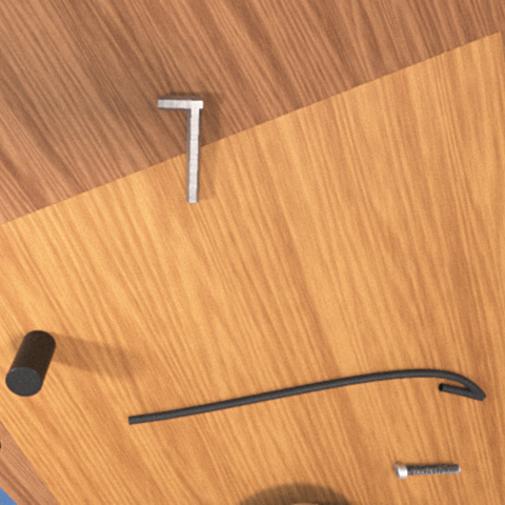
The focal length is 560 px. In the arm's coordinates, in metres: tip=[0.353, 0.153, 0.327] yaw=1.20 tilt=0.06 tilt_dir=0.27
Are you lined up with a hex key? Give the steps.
Hex key: pixel (193, 138)
Going straight down, the gripper lands at: (205, 130)
Error right in the image ≈ -0.008 m
Error up in the image ≈ -0.003 m
Image right, in the arm's axes = (cos(yaw), sin(yaw)) = (cos(1.20), sin(1.20)) = (0.362, 0.932)
Image up, in the arm's axes = (-sin(yaw), cos(yaw)) = (-0.932, 0.362)
Move = error right · image right + error up · image up = -0.008 · (0.362, 0.932) + (-0.003) · (-0.932, 0.362) = (0.000, -0.009) m
Target = tip + move = (0.353, 0.153) + (0.000, -0.009) = (0.353, 0.144) m
Length of the move = √(0.000² + (-0.009)²) = 0.009 m
Lined up (within 0.02 m)? 0.009 < 0.02, so yes
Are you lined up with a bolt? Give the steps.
Bolt: pixel (424, 469)
Going straight down, the gripper lands at: (205, 130)
Error right in the image ≈ 0.186 m
Error up in the image ≈ -0.298 m
Image right, in the arm's axes = (cos(yaw), sin(yaw)) = (cos(1.20), sin(1.20)) = (0.362, 0.932)
Image up, in the arm's axes = (-sin(yaw), cos(yaw)) = (-0.932, 0.362)
Move = error right · image right + error up · image up = 0.186 · (0.362, 0.932) + (-0.298) · (-0.932, 0.362) = (0.345, 0.065) m
Target = tip + move = (0.353, 0.153) + (0.345, 0.065) = (0.698, 0.218) m
Length of the move = √(0.345² + 0.065²) = 0.351 m
Lined up (within 0.02 m)? 0.351 ≥ 0.02, so no
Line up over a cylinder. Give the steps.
Cylinder: pixel (31, 363)
Going straight down, the gripper lands at: (205, 130)
Error right in the image ≈ -0.125 m
Error up in the image ≈ -0.148 m
Image right, in the arm's axes = (cos(yaw), sin(yaw)) = (cos(1.20), sin(1.20)) = (0.362, 0.932)
Image up, in the arm's axes = (-sin(yaw), cos(yaw)) = (-0.932, 0.362)
Move = error right · image right + error up · image up = -0.125 · (0.362, 0.932) + (-0.148) · (-0.932, 0.362) = (0.093, -0.170) m
Target = tip + move = (0.353, 0.153) + (0.093, -0.170) = (0.446, -0.017) m
Length of the move = √(0.093² + (-0.170)²) = 0.194 m
Lined up before the move (within 0.02 m)? 0.194 ≥ 0.02, so no
